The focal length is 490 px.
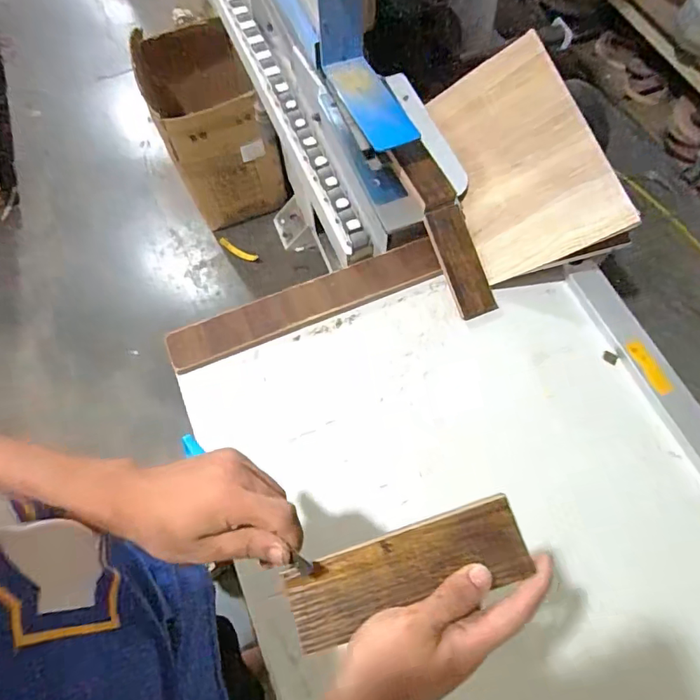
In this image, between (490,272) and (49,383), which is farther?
(49,383)

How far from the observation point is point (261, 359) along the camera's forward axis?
796 mm

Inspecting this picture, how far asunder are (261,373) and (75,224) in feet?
5.891

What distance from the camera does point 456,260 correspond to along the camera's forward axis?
801 millimetres

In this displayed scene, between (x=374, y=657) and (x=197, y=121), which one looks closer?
(x=374, y=657)

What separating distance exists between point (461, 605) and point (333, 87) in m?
0.885

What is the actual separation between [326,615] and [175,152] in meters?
1.611

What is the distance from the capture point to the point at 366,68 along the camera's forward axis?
3.039 feet

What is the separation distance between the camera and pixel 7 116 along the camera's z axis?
2.279m

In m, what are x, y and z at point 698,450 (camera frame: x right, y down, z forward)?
(0.494, 0.143, 0.698)

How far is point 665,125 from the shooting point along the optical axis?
1.962m

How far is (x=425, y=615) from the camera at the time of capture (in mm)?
325

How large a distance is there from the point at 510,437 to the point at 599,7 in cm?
217.7

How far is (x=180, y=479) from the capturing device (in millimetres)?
373

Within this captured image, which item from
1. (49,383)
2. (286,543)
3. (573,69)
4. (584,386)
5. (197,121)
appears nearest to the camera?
(286,543)

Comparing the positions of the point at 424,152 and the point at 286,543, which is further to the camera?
the point at 424,152

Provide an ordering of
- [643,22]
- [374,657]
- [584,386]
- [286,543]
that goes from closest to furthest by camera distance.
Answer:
1. [374,657]
2. [286,543]
3. [584,386]
4. [643,22]

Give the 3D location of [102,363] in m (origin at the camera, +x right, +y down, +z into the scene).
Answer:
(-0.879, 0.046, 1.750)

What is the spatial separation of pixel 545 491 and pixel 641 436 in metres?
0.159

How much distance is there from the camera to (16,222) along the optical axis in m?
2.018

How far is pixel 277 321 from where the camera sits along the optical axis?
2.643 feet

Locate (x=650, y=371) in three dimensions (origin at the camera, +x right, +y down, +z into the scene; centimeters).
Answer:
(45.7, 3.2, 74.9)

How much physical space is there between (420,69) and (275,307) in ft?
2.949
